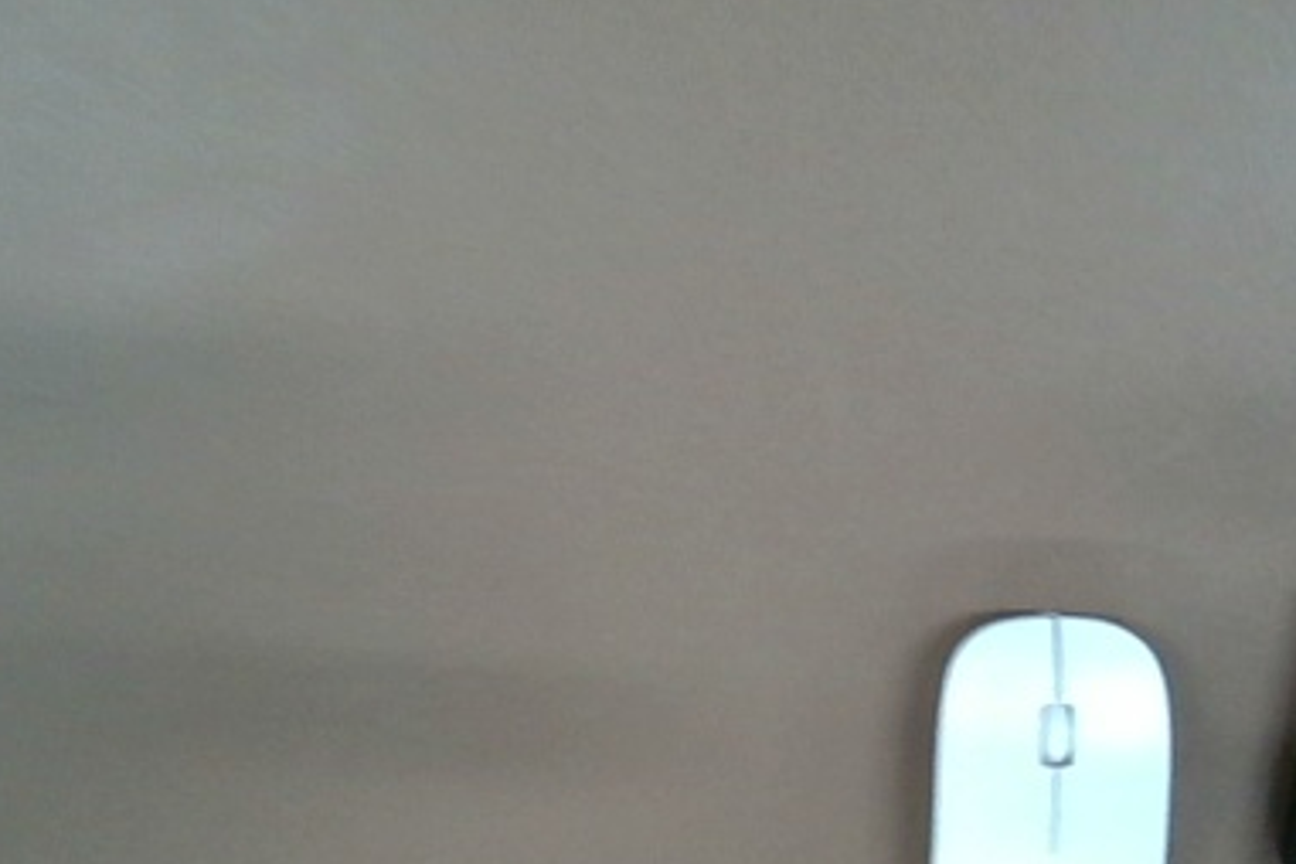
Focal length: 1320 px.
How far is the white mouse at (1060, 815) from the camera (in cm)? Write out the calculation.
Physical size ≈ 5.7 cm
Edge pixels: (933, 810), (1167, 821)
Apparent size = √((1167 − 933)² + (821 − 810)²) = 234 px
Distance from the camera = focal length × physical size ÷ apparent size = 1320 × 5.7 ÷ 234 = 32.2 cm
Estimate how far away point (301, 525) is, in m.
0.341
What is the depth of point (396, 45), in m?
0.311
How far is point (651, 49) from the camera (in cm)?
30.8
